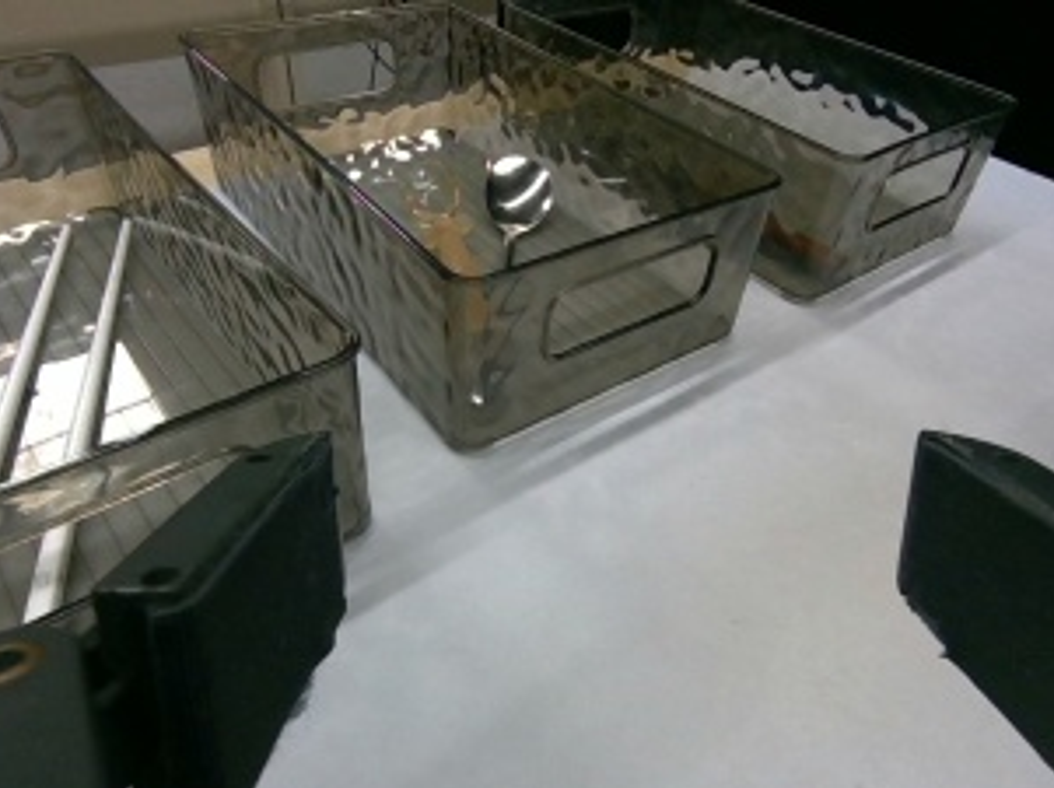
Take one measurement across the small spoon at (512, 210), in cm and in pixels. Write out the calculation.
Real span ≈ 3.1 cm
Opposite edges: (488, 210), (548, 210)
Apparent span = 548 - 488 = 60 px
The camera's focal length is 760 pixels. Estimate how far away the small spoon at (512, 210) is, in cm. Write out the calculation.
Depth = focal length * real span / apparent span = 760 * 3.1 / 60 = 39.3 cm
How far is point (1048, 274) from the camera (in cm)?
42.0
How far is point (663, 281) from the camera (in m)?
0.373
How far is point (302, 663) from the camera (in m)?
0.084
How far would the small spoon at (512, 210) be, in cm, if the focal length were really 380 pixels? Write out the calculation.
Depth = focal length * real span / apparent span = 380 * 3.1 / 60 = 19.6 cm
